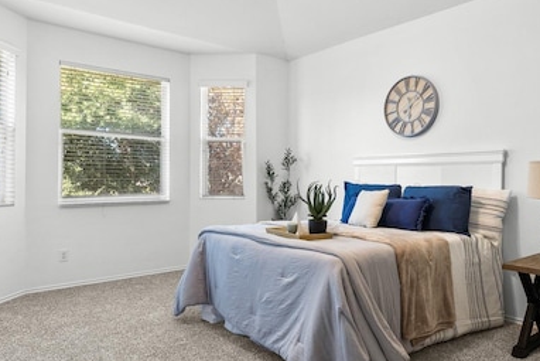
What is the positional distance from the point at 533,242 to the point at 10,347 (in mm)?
3794

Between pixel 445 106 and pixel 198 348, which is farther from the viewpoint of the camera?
pixel 445 106

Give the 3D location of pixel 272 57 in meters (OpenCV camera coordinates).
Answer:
(0.04, -1.56, 5.57)

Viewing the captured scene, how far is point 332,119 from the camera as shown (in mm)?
5066

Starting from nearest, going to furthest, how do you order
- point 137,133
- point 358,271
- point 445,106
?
1. point 358,271
2. point 445,106
3. point 137,133

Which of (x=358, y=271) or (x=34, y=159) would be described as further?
(x=34, y=159)

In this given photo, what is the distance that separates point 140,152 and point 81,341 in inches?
101

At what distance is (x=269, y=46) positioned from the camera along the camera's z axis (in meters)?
5.29

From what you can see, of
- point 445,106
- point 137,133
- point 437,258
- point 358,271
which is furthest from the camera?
point 137,133

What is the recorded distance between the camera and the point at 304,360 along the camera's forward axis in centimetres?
231

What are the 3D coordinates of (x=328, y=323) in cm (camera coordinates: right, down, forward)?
(31, 75, 230)

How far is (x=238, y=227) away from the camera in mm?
3553

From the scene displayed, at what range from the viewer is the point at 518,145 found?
334cm

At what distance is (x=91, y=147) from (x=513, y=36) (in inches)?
166

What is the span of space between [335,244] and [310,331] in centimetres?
62

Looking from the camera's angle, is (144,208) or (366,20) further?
(144,208)

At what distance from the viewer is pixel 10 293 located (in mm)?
4272

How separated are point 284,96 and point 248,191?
1.34 metres

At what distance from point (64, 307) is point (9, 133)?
1703mm

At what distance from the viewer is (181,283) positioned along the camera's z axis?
3.57m

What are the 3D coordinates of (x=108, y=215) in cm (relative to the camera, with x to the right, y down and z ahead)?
(-176, 39, 495)

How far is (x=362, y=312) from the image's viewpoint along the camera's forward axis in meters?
2.34

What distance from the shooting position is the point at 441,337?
288cm
